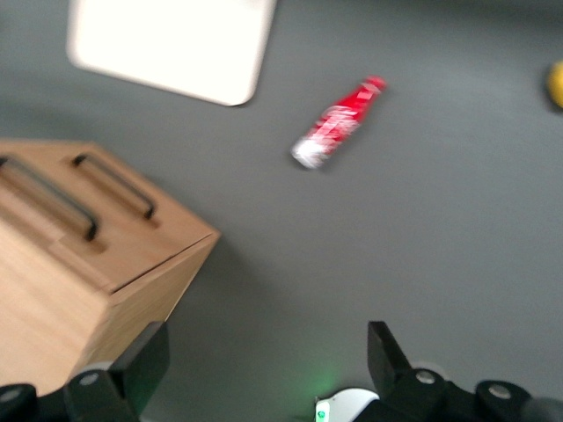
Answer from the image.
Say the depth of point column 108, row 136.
71 centimetres
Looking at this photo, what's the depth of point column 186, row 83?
65 centimetres
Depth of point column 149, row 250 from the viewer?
51 centimetres
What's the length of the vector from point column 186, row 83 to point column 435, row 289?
62 centimetres
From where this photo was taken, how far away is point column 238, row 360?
76 centimetres
